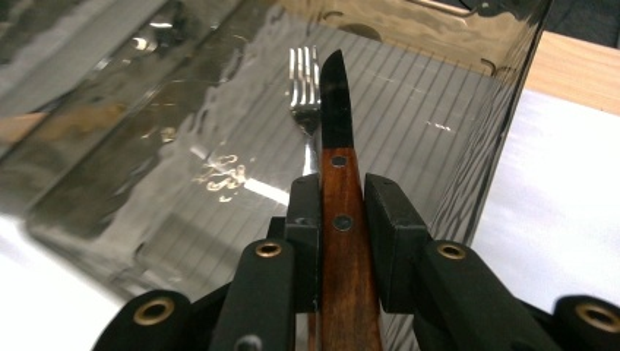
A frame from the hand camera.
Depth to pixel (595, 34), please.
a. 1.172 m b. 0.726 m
a

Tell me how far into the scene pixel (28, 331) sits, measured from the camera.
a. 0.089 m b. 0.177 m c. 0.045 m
b

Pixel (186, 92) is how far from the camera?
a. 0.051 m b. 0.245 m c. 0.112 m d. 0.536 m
b

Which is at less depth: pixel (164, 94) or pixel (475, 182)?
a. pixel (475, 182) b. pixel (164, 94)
a

